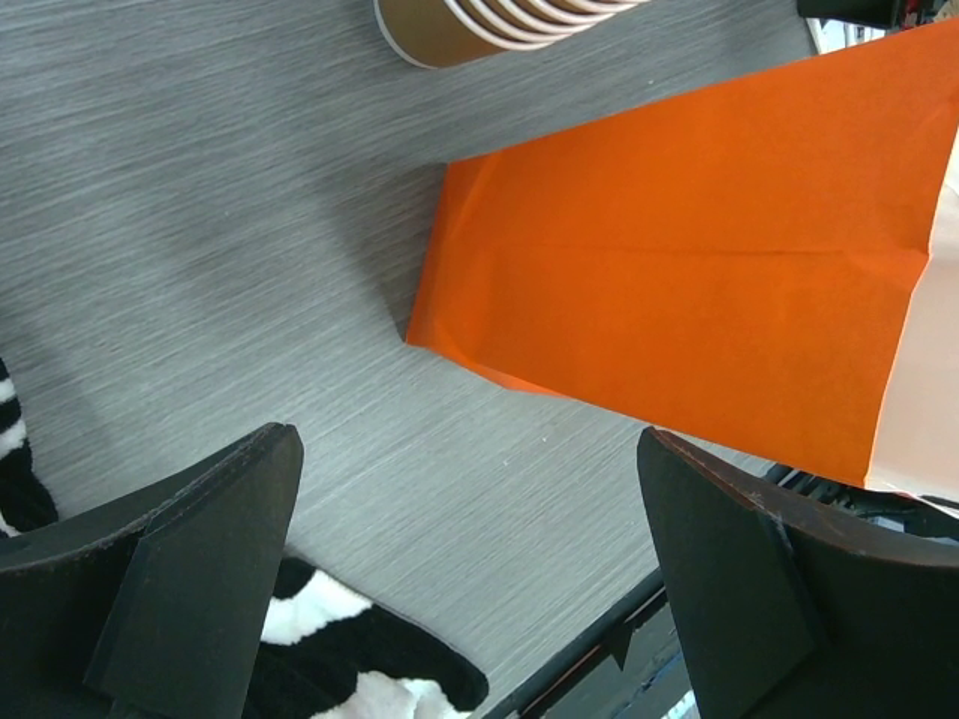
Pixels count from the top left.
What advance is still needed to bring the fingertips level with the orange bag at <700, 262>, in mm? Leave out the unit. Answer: 55
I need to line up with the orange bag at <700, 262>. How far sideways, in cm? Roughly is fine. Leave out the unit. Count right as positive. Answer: +7
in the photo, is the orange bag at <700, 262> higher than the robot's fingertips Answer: yes
